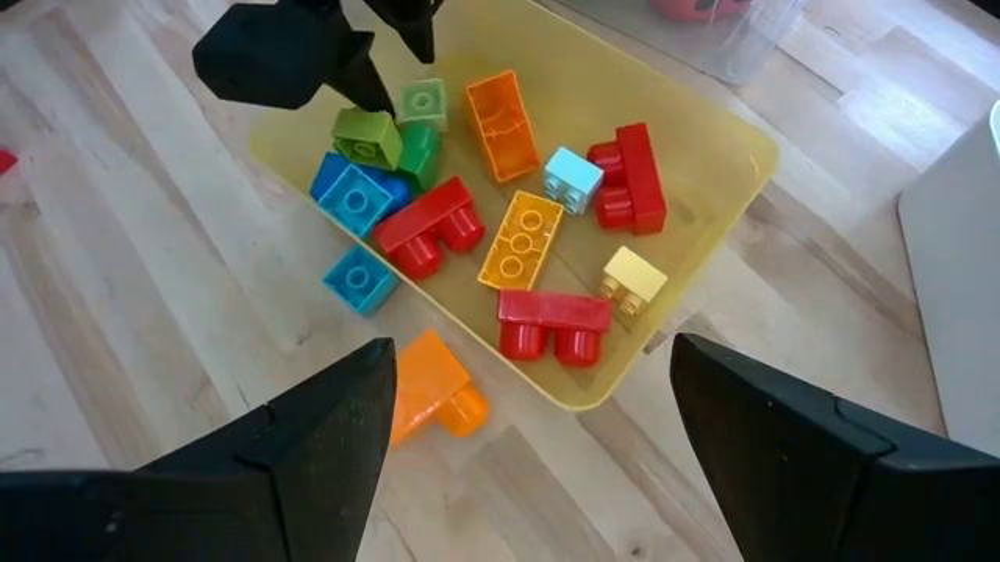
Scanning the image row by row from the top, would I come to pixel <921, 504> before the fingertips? No.
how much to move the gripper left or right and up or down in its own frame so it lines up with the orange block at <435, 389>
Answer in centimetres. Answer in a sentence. The gripper should go 5 cm to the left and 10 cm down.
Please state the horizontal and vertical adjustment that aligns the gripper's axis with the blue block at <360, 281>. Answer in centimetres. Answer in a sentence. To center the blue block at <360, 281> on the tool axis, the gripper moves 10 cm to the left and 6 cm down.
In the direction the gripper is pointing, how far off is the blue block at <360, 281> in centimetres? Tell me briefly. Roughly 20 cm ahead of the tips.
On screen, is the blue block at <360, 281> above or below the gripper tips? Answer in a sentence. In the photo, the blue block at <360, 281> is above the gripper tips.
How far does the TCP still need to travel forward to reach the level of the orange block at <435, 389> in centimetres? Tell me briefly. 15 cm or so.
